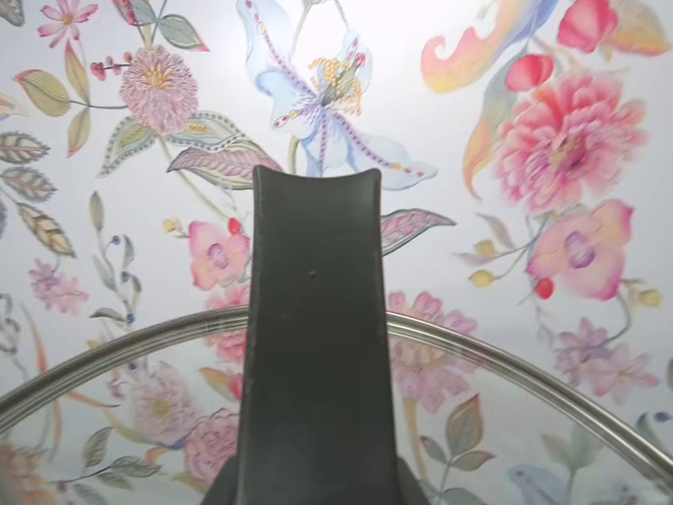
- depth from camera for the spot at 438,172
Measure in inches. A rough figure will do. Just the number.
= 17
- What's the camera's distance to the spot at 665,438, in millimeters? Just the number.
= 459
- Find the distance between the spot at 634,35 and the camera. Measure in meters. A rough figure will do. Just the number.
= 0.37
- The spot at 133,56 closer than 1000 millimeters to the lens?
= yes
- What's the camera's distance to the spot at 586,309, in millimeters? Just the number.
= 442
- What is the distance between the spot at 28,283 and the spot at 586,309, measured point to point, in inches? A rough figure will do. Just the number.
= 28
